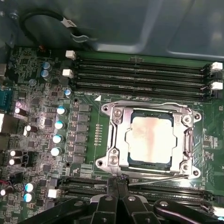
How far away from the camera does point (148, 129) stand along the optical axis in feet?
0.606

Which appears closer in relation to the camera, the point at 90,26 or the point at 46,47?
the point at 90,26

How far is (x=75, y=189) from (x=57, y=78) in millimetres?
117

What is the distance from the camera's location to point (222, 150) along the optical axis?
0.624 ft

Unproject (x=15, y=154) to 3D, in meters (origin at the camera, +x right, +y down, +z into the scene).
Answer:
(-0.094, 0.042, 0.176)

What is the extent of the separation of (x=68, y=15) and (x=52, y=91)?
0.078 meters

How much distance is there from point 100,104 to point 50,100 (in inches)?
2.11

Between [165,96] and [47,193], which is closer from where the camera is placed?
[47,193]

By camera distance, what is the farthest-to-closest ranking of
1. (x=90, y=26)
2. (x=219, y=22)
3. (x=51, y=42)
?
1. (x=51, y=42)
2. (x=90, y=26)
3. (x=219, y=22)

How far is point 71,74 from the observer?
0.185 metres

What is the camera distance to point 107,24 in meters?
0.168

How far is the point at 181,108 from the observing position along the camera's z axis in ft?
0.636

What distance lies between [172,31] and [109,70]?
0.071m

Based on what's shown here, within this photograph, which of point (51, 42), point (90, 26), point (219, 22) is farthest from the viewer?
point (51, 42)

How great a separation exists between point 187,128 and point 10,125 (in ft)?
0.580

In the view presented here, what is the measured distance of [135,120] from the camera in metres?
0.187

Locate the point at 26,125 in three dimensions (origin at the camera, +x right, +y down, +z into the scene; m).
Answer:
(-0.090, 0.015, 0.191)

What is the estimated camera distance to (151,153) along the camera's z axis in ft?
0.592

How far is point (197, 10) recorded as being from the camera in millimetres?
140

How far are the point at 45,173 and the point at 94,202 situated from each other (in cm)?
9.7

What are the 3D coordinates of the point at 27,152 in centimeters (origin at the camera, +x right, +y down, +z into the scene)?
(-8.2, 4.0, 17.7)

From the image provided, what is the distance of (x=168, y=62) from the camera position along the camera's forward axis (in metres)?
0.205
